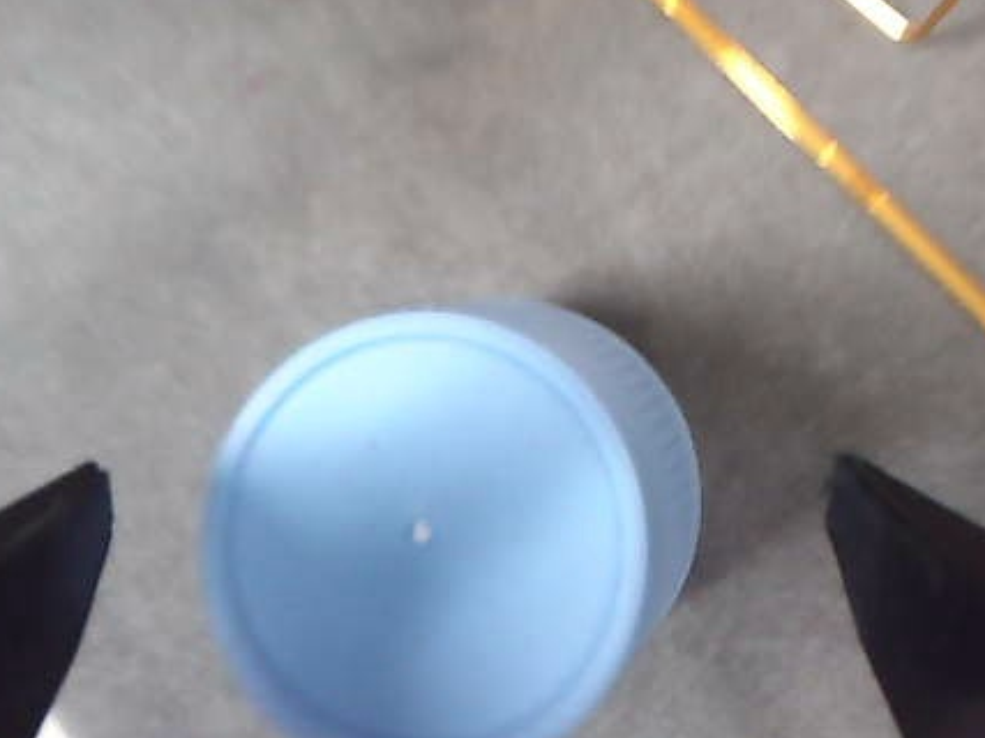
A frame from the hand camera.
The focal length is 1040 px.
**Question:** Is the top cup at 425,536 within 0.04 m of the gripper's line of approach?
**Answer:** Yes

**Question:** If we only count the gripper's forward direction, how far is the top cup at 425,536 from the fingertips?
**Answer:** It's 0.010 m.

